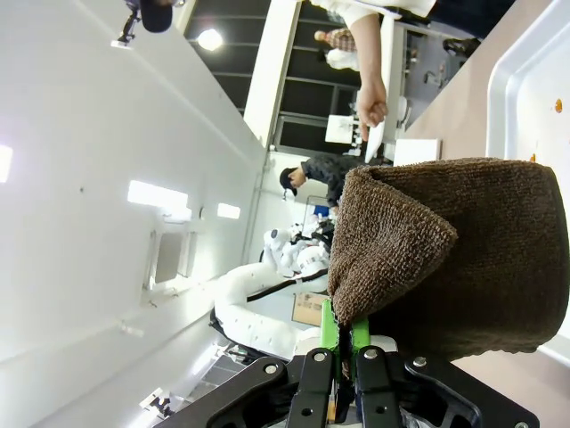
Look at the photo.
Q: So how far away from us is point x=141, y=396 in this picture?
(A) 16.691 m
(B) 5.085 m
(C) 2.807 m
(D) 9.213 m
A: C
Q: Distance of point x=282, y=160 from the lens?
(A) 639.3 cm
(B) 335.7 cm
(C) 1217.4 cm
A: A
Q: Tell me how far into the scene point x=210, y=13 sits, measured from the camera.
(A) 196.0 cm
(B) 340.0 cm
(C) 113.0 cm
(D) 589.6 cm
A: D
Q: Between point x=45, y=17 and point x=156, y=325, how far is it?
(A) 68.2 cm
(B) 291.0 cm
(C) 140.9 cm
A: B
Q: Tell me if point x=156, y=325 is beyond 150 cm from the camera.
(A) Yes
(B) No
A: A
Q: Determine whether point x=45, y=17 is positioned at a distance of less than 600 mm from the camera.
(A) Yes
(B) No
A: B
